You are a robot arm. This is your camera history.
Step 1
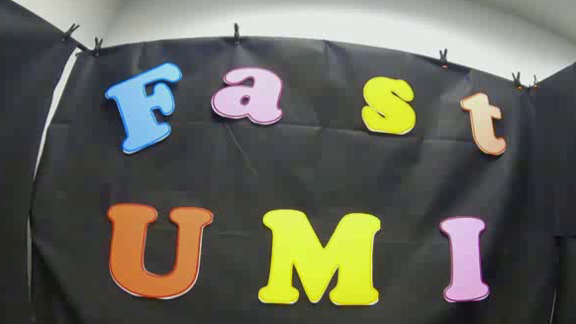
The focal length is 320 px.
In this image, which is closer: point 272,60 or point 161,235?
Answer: Point 161,235
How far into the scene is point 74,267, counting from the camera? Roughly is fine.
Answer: 699 mm
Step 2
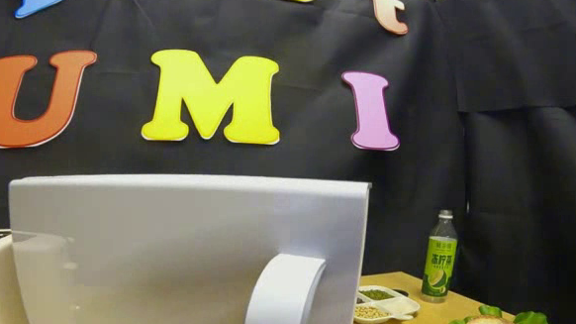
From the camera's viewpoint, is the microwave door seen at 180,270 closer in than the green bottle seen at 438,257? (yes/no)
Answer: Yes
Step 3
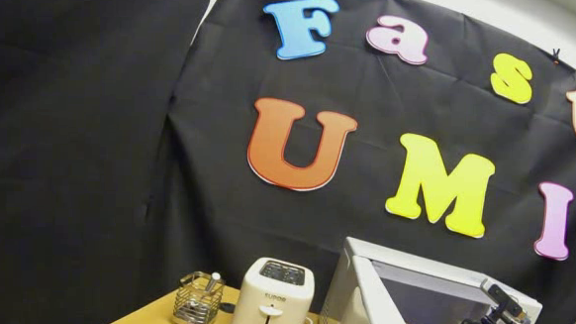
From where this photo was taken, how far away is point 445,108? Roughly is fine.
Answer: 922 mm
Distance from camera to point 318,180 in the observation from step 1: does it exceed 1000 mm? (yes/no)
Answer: No
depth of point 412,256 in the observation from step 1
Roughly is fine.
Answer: 800 mm
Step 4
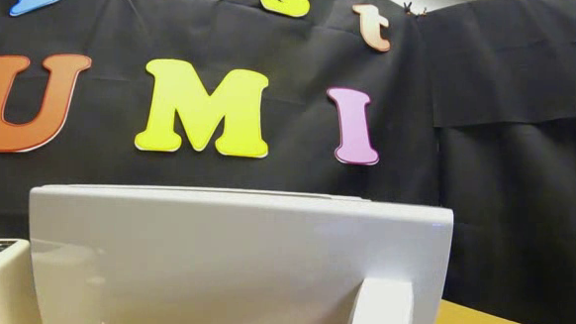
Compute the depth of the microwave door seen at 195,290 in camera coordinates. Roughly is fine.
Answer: 138 mm
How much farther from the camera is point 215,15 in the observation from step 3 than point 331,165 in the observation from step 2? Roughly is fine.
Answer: 158 mm
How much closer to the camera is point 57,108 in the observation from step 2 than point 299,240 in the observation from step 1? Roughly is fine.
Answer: 215 mm
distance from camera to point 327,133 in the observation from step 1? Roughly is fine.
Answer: 910 mm
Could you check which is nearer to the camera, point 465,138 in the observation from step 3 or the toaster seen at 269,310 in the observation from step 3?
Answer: The toaster seen at 269,310 in the observation from step 3
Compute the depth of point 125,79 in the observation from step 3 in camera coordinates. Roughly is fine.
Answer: 740 mm
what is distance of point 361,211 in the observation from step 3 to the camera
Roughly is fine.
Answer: 866 mm
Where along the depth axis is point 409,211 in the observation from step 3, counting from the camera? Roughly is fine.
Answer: 860 mm
